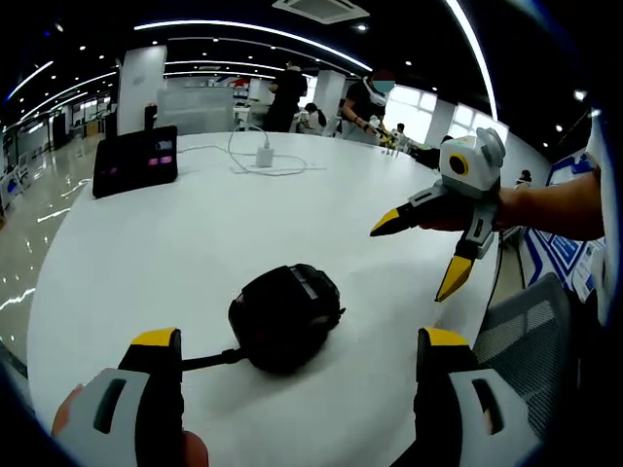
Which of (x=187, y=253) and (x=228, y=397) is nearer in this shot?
(x=228, y=397)

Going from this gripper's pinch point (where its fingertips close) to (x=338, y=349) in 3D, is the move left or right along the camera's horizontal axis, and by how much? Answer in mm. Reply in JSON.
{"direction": "right", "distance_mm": 28}

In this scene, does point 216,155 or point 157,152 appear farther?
point 216,155

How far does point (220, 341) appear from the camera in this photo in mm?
162

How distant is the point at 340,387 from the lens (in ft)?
0.48

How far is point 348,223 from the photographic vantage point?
0.38 m

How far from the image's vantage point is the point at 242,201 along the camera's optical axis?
36.8 centimetres

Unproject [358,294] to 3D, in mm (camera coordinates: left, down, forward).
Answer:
(-66, 72, 246)

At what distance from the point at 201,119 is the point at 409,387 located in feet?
3.99

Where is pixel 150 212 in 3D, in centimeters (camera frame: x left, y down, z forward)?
(27.6, -4.3, 28.7)

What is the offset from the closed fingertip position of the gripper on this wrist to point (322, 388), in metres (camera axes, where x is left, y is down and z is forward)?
(-0.011, 0.076, 0.030)

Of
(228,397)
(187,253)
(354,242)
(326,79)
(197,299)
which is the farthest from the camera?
(326,79)

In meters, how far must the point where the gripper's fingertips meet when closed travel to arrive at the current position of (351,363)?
0.09

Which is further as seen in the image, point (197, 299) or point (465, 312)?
point (465, 312)

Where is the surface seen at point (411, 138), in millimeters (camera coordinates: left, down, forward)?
(-3015, -2818, 4851)

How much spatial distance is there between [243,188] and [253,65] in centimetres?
688.7

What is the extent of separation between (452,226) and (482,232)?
5.9cm

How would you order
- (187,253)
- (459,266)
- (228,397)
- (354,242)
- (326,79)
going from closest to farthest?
1. (228,397)
2. (459,266)
3. (187,253)
4. (354,242)
5. (326,79)

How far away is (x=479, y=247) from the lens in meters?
0.16

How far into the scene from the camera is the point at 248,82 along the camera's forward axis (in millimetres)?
5072

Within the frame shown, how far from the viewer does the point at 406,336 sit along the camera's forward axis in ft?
0.66

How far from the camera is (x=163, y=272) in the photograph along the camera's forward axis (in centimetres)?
20.4

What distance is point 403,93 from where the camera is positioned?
4.51 m

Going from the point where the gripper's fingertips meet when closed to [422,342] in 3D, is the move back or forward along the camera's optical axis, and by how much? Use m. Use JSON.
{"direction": "back", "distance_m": 0.029}

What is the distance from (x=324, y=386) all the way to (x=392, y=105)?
6.87 metres

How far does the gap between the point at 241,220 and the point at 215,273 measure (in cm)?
11.9

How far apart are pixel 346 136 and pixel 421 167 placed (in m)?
0.65
